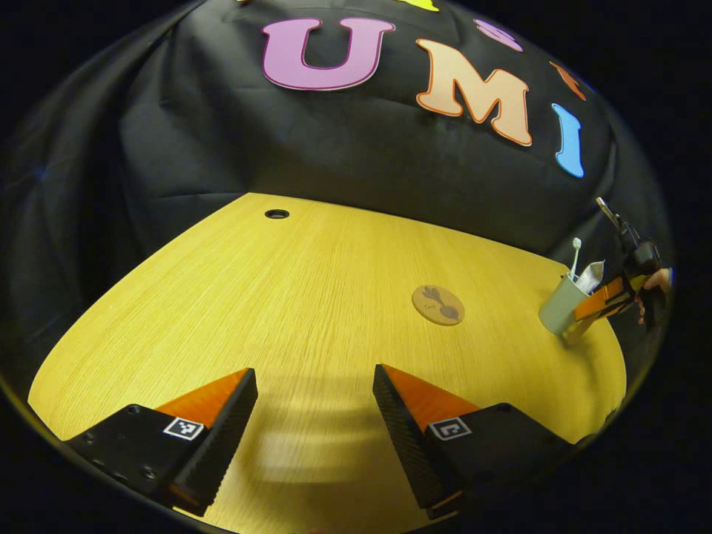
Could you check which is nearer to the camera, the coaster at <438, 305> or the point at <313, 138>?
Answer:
The coaster at <438, 305>.
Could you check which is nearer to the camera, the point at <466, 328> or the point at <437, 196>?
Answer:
The point at <466, 328>.
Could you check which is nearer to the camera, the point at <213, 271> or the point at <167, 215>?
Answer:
The point at <213, 271>.
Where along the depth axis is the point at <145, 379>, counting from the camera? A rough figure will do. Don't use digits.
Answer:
Twelve centimetres.
